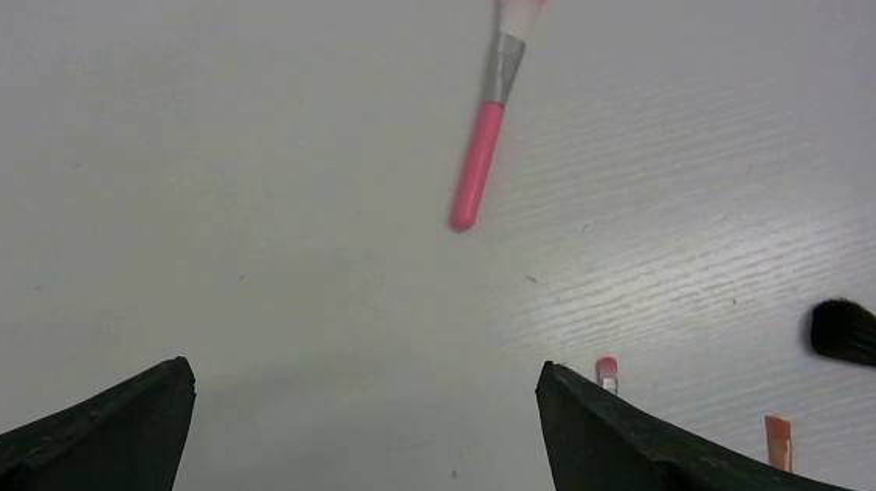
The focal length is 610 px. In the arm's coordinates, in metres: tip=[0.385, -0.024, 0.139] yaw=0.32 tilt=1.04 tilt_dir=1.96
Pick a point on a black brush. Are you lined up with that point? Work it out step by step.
Black brush: pixel (845, 332)
Where the gripper would land, going straight down: (413, 384)
Offset right in the image ≈ 0.183 m
Offset up in the image ≈ 0.018 m
Image right, in the arm's axes = (cos(yaw), sin(yaw)) = (cos(0.32), sin(0.32)) = (0.949, 0.315)
Image up, in the arm's axes = (-sin(yaw), cos(yaw)) = (-0.315, 0.949)
Move = offset right · image right + offset up · image up = 0.183 · (0.949, 0.315) + 0.018 · (-0.315, 0.949) = (0.168, 0.075) m
Target = tip + move = (0.385, -0.024) + (0.168, 0.075) = (0.553, 0.051) m
Distance to move = √(0.168² + 0.075²) = 0.184 m
Lined up (within 0.02 m)? 0.184 ≥ 0.02, so no
